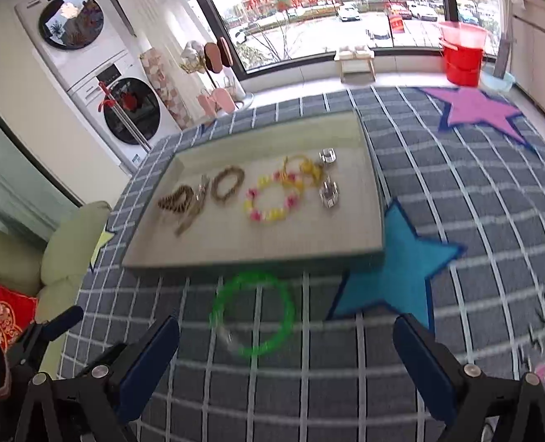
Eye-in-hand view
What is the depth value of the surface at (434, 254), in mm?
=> ~185 millimetres
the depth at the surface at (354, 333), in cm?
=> ~17.3 centimetres
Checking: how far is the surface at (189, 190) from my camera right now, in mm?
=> ~327 millimetres
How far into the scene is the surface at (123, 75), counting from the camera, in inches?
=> ~50.3 inches
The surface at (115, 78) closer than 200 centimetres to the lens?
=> Yes
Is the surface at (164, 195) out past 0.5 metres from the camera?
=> No
